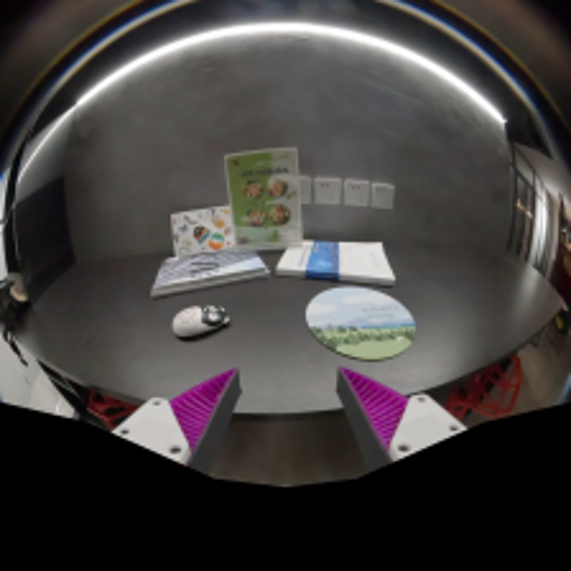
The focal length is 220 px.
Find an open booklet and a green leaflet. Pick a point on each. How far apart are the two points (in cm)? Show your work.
Open booklet: pixel (210, 268), depth ~ 57.9 cm
Green leaflet: pixel (261, 187), depth ~ 60.7 cm
Difference across the image ~ 27.6 cm
Depth difference = 60.7 - 57.9 = 2.8 cm
Distance = sqrt(difference across the image**2 + depth difference**2) = sqrt(27.6**2 + 2.8**2) = 27.7 cm
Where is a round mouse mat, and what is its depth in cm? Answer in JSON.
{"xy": [363, 319], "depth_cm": 39.6}
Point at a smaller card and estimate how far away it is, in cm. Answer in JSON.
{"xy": [200, 228], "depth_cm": 68.6}
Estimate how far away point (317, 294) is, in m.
0.483
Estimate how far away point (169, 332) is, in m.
0.368
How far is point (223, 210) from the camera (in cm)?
69.2
